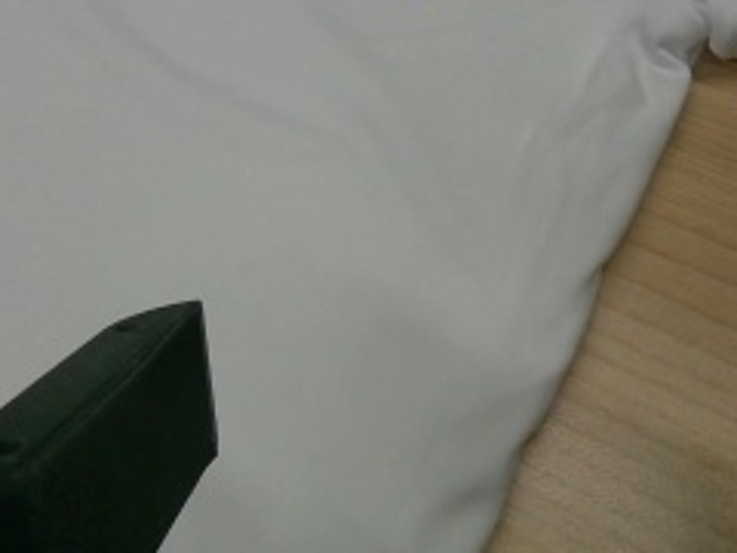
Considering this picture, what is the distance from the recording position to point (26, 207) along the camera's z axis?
19.7 centimetres

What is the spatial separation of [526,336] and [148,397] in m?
0.09

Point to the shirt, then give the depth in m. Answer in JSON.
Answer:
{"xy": [188, 145], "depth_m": 0.194}

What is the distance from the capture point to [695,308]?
0.454 ft

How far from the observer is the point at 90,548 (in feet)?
0.22

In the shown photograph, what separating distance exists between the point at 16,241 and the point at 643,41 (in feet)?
0.58

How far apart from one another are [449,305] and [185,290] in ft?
0.22

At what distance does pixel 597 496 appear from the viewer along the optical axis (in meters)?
0.13

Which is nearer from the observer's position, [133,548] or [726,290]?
[133,548]

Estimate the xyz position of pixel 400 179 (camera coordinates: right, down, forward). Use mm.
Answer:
(9, -25, 172)

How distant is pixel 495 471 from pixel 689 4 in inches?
5.49

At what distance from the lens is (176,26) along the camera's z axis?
21.9cm

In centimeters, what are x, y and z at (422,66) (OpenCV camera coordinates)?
(1.6, -5.9, 18.9)

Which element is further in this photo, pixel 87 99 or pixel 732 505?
pixel 87 99

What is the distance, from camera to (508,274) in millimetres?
152

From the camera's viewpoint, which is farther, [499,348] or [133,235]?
[133,235]

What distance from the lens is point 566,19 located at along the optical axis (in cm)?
18.5

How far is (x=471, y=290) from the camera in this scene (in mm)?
153
